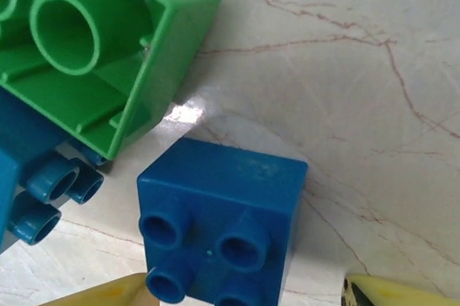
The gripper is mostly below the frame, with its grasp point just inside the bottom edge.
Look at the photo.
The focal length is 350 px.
In the wrist camera image, the vertical offset of the small blue four-stud plastic brick from the gripper's pointing line is 0.03 metres up.
